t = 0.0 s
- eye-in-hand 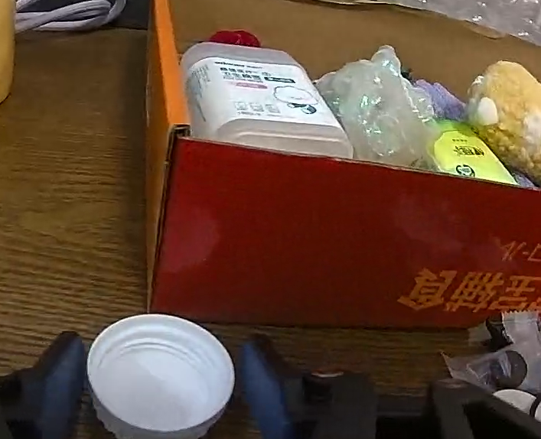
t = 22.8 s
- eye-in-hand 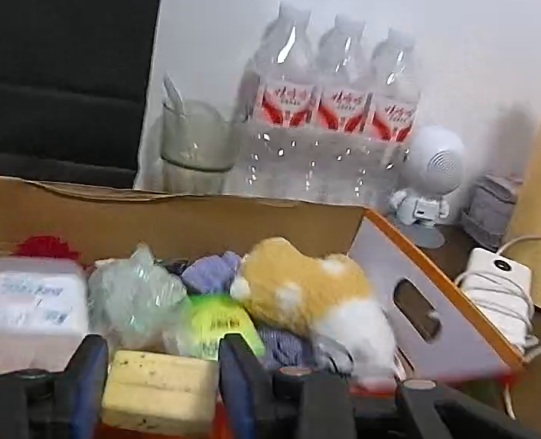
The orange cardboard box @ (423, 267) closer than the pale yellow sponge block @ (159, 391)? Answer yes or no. No.
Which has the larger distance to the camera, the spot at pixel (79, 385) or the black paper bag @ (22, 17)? black paper bag @ (22, 17)
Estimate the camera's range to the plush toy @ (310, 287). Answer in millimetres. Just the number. 385
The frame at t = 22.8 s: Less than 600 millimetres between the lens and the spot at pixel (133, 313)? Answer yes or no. Yes.
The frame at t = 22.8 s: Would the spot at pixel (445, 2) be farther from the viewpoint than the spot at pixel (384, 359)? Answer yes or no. Yes.
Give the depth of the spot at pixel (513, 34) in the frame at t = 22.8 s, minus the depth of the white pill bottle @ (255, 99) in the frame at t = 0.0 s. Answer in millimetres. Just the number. 416
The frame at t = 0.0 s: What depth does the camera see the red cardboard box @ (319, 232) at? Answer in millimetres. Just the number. 171
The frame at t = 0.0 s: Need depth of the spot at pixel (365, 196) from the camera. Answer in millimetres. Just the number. 165
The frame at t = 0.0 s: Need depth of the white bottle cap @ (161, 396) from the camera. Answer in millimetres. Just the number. 140
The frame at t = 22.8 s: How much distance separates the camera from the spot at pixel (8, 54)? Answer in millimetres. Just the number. 425
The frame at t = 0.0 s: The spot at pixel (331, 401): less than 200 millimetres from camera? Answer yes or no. Yes.
